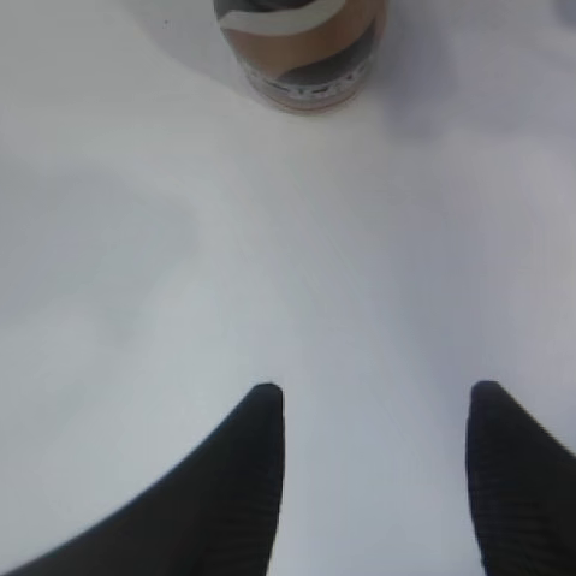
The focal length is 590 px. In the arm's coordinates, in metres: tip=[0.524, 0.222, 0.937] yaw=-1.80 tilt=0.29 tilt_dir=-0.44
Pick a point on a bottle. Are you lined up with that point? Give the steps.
Bottle: pixel (304, 51)
Where the gripper would land: (350, 307)
Gap right in the image ≈ -0.018 m
Gap up in the image ≈ 0.093 m
Image right, in the arm's axes = (cos(yaw), sin(yaw)) = (cos(-1.80), sin(-1.80)) = (-0.227, -0.974)
Image up, in the arm's axes = (-sin(yaw), cos(yaw)) = (0.974, -0.227)
Move = gap right * image right + gap up * image up = -0.018 * (-0.227, -0.974) + 0.093 * (0.974, -0.227) = (0.095, -0.004) m
Goal = tip + move = (0.524, 0.222) + (0.095, -0.004) = (0.619, 0.218) m
Distance to move = sqrt(0.095^2 + (-0.004)^2) = 0.095 m
Lined up (within 0.02 m)? 0.095 >= 0.02, so no
